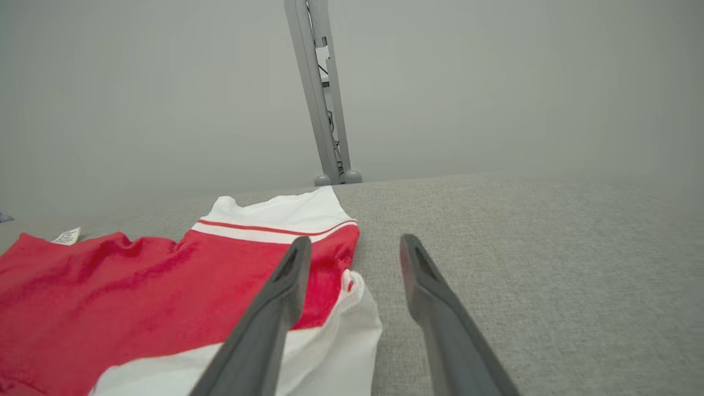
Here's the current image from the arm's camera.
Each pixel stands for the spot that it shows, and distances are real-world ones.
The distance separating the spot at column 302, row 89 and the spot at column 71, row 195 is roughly 27.7 in.
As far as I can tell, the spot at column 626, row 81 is 18.8 in from the camera.
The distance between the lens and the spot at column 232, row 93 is 21.1 in.
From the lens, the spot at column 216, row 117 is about 22.3 in away.
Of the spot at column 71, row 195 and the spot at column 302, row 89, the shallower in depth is the spot at column 302, row 89.
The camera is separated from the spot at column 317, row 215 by 10.3 in.
